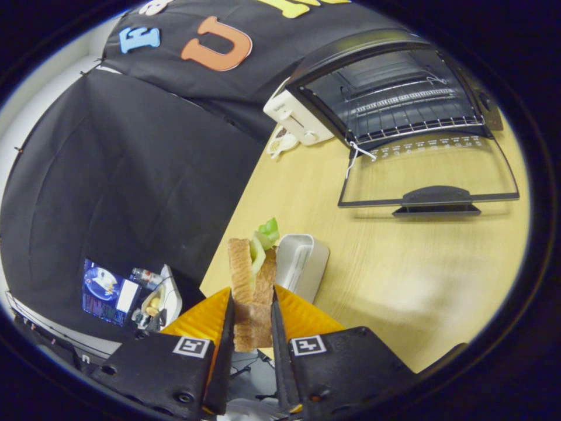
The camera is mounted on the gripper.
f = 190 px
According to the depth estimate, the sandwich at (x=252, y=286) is 122 mm from the camera.
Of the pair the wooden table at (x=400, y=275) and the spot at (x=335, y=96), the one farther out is the spot at (x=335, y=96).
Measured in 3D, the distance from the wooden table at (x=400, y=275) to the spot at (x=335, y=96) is 331 mm.
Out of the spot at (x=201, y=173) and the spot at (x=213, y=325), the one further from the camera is the spot at (x=201, y=173).
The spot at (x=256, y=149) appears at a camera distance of 921 mm.
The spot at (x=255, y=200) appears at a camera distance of 557 mm.
